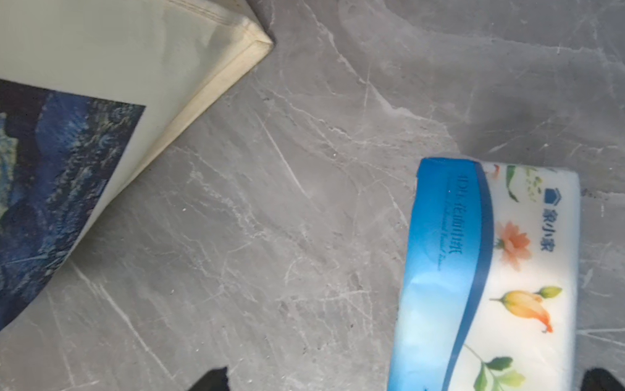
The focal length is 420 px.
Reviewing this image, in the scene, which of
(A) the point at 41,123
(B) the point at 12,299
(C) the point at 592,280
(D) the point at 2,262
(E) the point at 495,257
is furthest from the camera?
(B) the point at 12,299

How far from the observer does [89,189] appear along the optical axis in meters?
0.285

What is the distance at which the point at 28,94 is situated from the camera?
0.221 m

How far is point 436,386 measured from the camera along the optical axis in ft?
0.521

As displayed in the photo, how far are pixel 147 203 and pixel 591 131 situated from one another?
0.304 metres

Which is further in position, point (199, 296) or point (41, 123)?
point (199, 296)

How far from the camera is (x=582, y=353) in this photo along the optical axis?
0.212 m

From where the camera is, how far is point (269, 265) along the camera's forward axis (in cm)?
29.2

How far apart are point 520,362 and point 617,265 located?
0.112 metres

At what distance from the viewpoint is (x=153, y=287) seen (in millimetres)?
328

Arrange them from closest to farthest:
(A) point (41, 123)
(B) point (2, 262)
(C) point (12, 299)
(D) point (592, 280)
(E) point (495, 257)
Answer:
(E) point (495, 257) < (D) point (592, 280) < (A) point (41, 123) < (B) point (2, 262) < (C) point (12, 299)

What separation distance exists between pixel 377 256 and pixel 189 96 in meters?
0.162

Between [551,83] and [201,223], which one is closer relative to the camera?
[551,83]

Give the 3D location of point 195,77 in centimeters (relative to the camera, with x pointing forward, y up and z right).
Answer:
(28.8, 7.2, -7.2)

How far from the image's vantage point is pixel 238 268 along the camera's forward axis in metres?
0.302

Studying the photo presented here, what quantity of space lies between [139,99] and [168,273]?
116mm

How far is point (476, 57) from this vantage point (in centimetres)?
24.2

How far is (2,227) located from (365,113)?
197mm

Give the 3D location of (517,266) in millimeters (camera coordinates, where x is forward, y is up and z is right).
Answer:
(149, -26, 79)

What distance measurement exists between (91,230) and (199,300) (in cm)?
10.2

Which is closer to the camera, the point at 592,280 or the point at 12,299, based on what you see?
the point at 592,280

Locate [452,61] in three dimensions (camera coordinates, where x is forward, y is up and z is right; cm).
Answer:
(24.9, 8.0, 8.9)

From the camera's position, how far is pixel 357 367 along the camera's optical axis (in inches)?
10.42
